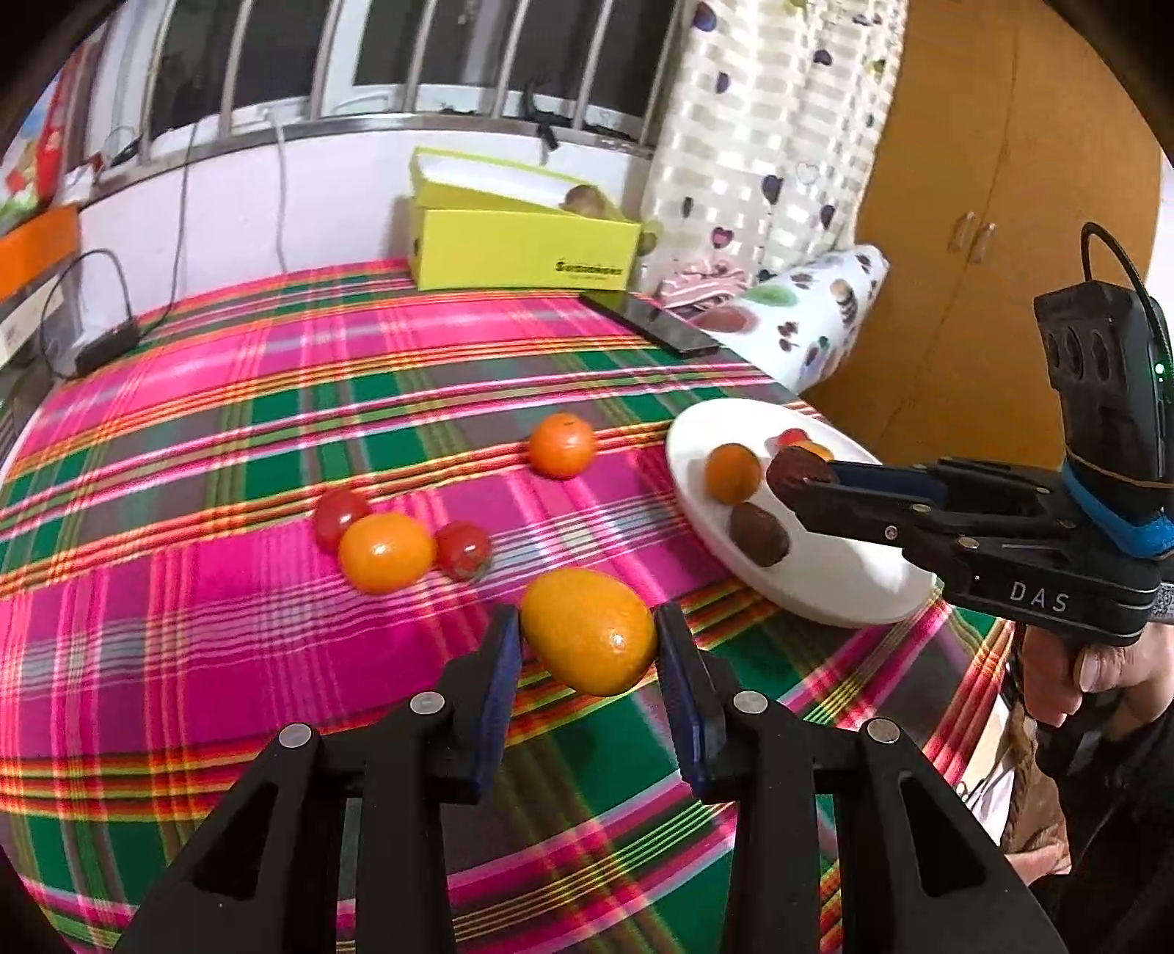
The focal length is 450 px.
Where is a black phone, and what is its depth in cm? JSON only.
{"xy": [658, 326], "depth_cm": 44.5}
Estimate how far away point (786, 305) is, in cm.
59.6
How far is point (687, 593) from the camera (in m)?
0.210
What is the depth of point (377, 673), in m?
0.151
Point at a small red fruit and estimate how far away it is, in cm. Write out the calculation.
Location: (462, 544)
Opposite edges: (463, 521), (463, 581)
Span in pixels = 581 - 521 = 60 px
Real span: about 2.5 cm
Distance = focal length * real span / span in pixels = 450 * 2.5 / 60 = 18.8 cm
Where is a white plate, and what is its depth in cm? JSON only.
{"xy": [837, 581], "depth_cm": 22.8}
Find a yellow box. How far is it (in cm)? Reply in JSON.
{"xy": [470, 236], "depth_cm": 42.1}
